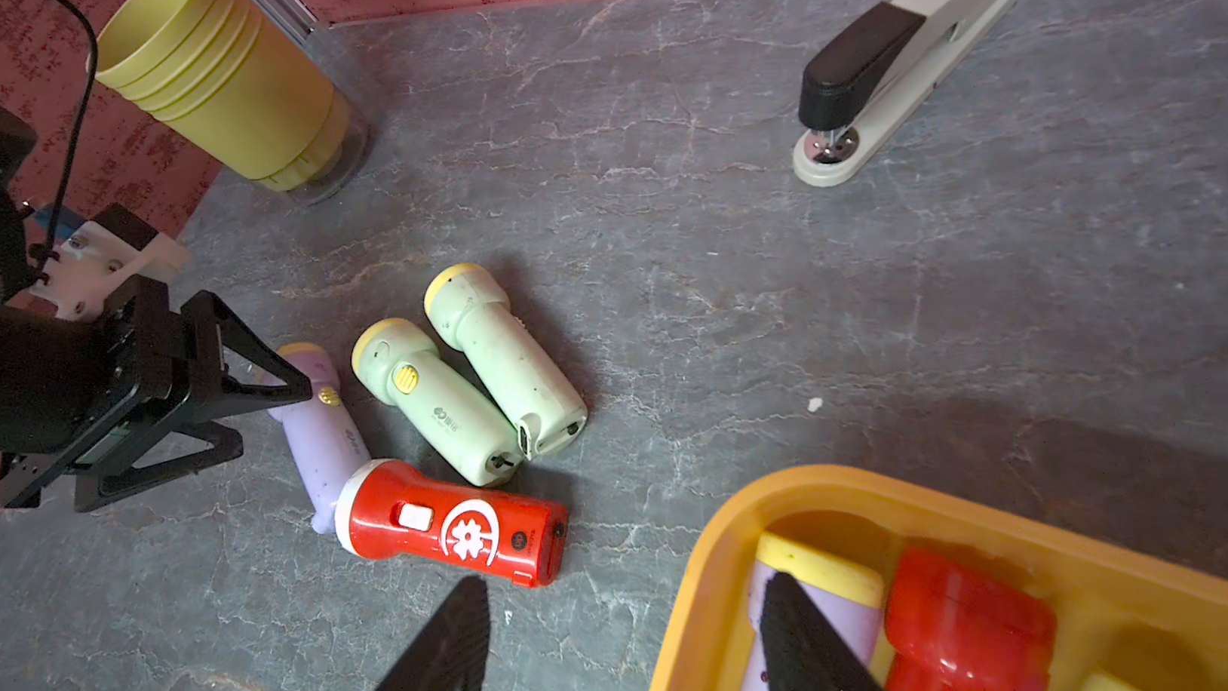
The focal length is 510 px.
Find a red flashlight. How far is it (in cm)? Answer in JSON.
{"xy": [487, 531], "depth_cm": 24.4}
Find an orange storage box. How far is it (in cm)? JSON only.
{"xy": [1201, 628], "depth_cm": 14.6}
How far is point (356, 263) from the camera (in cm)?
41.4
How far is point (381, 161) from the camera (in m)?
0.46
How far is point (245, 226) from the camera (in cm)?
50.1
